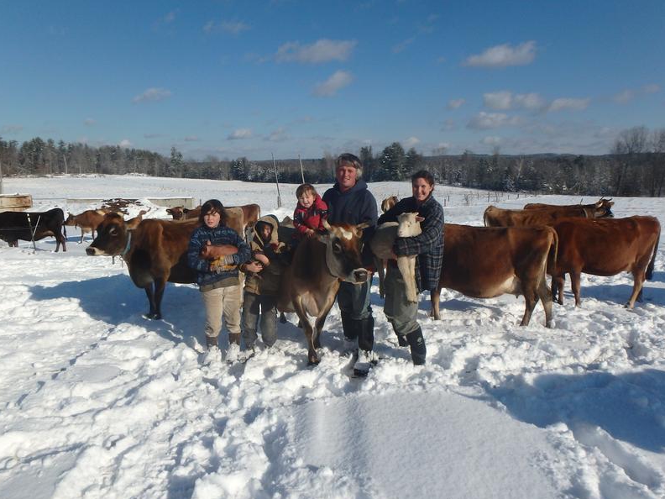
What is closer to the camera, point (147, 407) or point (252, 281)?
point (147, 407)

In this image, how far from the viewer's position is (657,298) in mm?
6770

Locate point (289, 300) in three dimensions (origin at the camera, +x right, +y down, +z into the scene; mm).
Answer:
(-475, 561, 4634)

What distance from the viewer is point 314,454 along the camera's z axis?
2794 millimetres

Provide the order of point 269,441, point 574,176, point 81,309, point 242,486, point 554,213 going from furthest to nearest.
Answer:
point 574,176
point 554,213
point 81,309
point 269,441
point 242,486

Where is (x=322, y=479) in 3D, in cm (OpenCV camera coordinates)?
(-6, 138, 251)

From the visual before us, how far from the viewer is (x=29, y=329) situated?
5.29 metres

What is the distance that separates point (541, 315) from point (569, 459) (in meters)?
3.70

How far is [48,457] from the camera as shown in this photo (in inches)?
109

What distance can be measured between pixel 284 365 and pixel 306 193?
1.79m

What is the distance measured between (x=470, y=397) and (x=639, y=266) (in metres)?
4.96

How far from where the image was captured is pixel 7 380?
395 cm

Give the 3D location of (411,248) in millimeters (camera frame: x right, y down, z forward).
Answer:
(683, -9, 3663)

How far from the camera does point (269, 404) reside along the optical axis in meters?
3.53

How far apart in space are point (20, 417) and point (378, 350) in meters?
3.25

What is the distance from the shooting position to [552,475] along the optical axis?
8.22ft

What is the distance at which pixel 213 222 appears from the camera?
4449 millimetres

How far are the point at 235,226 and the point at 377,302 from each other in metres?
3.36

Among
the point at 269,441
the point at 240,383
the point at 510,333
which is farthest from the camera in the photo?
the point at 510,333

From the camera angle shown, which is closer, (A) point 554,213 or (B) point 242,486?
(B) point 242,486

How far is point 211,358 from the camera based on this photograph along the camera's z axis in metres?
4.45

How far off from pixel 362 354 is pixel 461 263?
91.5 inches

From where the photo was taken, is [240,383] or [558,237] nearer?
[240,383]
